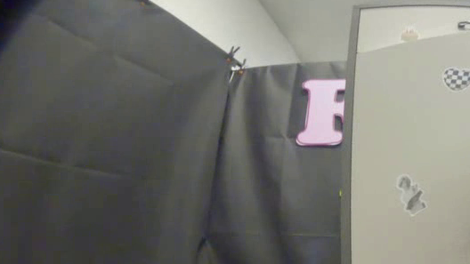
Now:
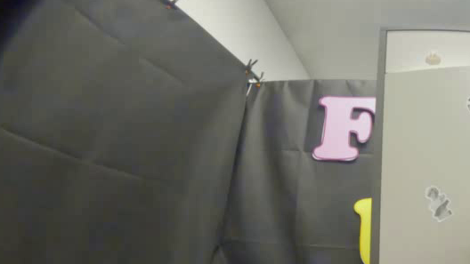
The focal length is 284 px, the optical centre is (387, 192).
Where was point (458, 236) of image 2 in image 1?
[437, 230]
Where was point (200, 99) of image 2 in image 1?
[179, 91]
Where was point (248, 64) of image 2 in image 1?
[230, 51]
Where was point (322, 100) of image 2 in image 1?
[305, 83]
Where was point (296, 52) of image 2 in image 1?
[284, 35]
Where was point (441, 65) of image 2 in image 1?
[418, 41]
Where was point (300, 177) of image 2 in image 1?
[284, 164]
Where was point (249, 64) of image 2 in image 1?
[231, 51]
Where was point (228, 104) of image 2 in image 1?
[209, 94]
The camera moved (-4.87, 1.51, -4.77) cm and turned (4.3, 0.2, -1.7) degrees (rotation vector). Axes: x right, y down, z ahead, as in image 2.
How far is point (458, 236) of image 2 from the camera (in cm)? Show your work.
Same point in image 1: (437, 230)
Lens distortion: too large to triangulate
Depth ≈ 47.0 cm
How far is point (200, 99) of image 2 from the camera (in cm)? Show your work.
Same point in image 1: (179, 91)
Lens distortion: too large to triangulate
Depth ≈ 85.7 cm
